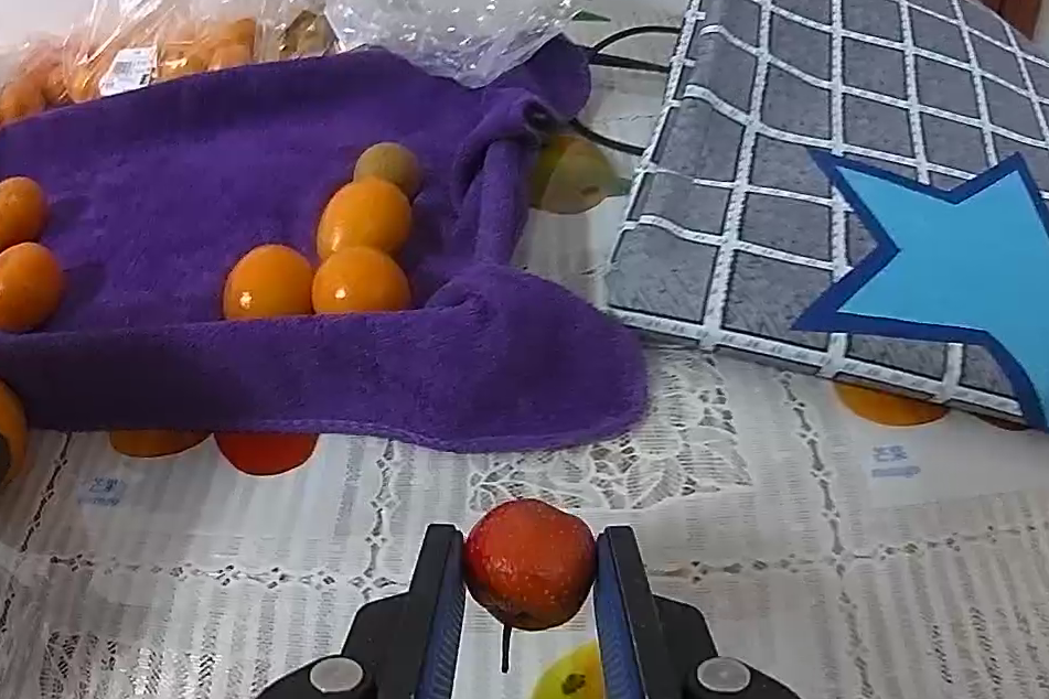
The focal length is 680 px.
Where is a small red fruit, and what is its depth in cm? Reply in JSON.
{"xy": [528, 574], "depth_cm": 10.9}
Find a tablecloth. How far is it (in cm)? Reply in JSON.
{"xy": [901, 616], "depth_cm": 15.1}
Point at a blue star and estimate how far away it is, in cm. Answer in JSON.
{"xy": [923, 197], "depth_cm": 23.6}
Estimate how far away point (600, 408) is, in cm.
19.0
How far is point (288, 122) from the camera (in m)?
0.325
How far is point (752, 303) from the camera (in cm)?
19.7
